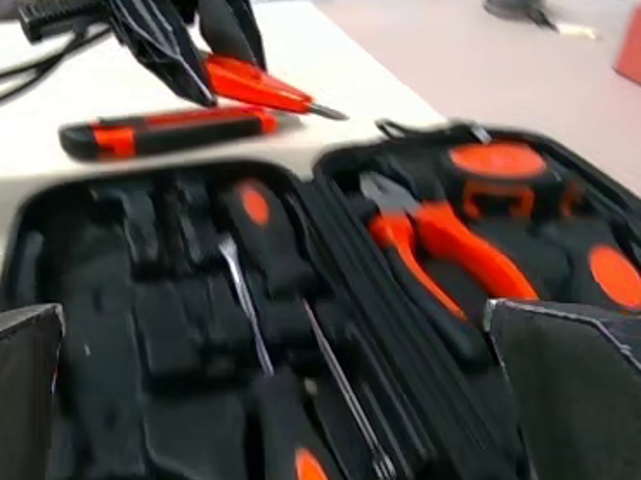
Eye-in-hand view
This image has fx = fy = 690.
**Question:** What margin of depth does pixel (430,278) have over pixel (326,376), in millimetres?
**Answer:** 44

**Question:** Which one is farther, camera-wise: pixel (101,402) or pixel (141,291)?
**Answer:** pixel (141,291)

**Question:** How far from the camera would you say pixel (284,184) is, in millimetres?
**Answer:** 341

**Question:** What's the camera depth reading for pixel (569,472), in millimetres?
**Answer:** 84

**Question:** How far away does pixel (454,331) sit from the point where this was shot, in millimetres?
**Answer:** 256

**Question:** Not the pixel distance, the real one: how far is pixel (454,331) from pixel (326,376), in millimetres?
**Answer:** 50

